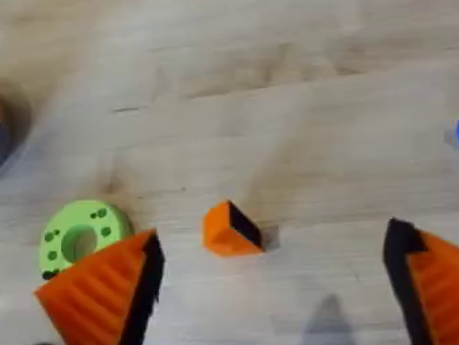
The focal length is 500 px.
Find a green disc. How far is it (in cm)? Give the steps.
Location: (88, 226)
Edges: (40, 251), (117, 209)
Span in the image = sqrt((117 - 40)^2 + (251 - 209)^2) = 88 px
True span ≈ 8.6 cm
Depth = focal length * true span / span in the image = 500 * 8.6 / 88 = 48.9 cm
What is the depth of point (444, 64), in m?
0.446
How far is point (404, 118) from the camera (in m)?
0.441
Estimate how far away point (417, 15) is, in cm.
46.8
